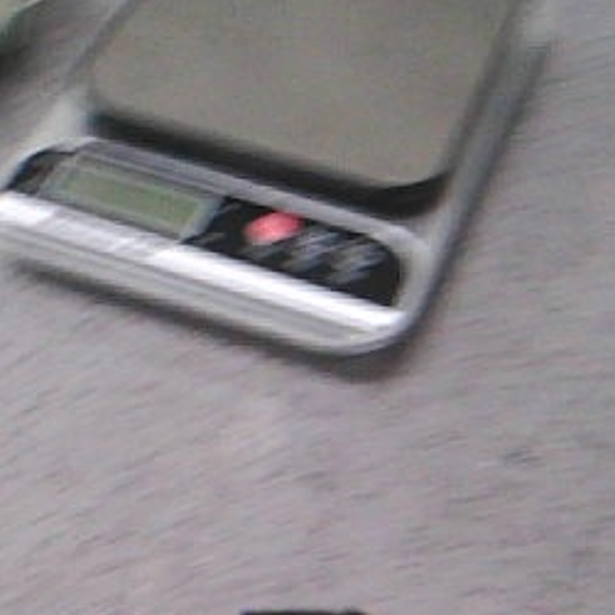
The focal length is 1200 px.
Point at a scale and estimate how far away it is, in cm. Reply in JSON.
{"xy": [260, 158], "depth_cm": 40.2}
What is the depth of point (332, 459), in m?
0.36
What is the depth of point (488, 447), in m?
0.36
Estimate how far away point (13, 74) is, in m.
0.48
